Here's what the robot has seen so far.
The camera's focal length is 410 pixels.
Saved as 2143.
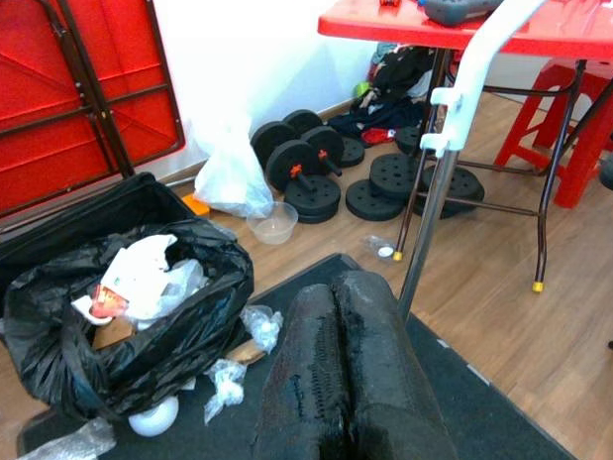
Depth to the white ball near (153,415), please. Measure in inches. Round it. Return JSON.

{"result_in": 34}

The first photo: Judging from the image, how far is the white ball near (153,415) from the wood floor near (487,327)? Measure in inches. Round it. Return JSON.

{"result_in": 34}

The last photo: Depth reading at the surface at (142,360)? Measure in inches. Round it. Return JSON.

{"result_in": 34}

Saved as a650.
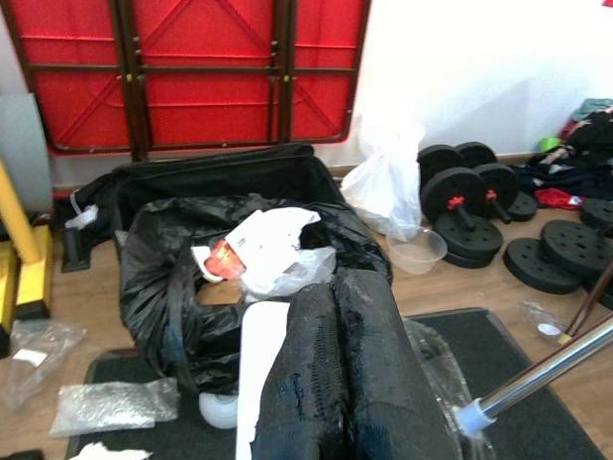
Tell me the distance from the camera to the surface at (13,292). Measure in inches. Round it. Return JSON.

{"result_in": 37}

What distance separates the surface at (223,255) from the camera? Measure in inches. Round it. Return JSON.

{"result_in": 34}

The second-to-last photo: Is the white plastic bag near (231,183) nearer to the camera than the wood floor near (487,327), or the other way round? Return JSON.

{"result": "wood floor"}

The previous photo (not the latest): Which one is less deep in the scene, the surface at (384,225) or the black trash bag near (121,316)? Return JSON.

{"result": "black trash bag near (121,316)"}

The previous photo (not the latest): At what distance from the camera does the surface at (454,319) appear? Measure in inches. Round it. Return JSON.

{"result_in": 44}

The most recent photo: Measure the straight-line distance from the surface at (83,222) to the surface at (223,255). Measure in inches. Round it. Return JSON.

{"result_in": 20}

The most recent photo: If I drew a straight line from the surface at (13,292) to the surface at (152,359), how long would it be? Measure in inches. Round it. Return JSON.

{"result_in": 20}

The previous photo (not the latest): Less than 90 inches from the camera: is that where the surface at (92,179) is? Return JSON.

{"result": true}

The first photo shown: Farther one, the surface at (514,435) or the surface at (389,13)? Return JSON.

{"result": "surface at (514,435)"}

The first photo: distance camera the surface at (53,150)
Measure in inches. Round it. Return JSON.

{"result_in": 45}

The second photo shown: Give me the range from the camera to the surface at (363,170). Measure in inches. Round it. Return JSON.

{"result_in": 50}

